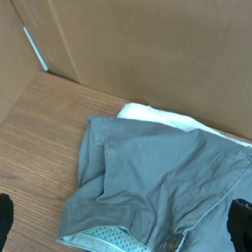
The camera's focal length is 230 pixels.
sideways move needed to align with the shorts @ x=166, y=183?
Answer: 7.4 centimetres right
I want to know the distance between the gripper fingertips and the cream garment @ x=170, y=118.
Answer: 36.3 centimetres
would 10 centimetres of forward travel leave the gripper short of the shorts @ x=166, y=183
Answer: yep
